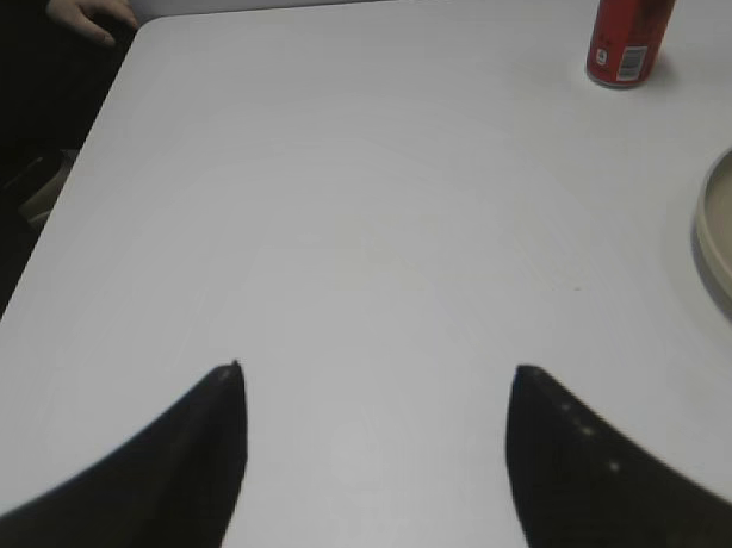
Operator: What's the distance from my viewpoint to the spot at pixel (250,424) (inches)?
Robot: about 12.8 inches
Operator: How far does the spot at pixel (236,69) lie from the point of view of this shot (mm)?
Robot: about 549 millimeters
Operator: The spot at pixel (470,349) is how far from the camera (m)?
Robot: about 0.335 meters
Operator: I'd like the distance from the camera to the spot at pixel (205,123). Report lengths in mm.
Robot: about 502 millimeters
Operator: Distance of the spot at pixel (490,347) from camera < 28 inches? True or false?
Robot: true
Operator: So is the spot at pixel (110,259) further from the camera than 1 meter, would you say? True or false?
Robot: false
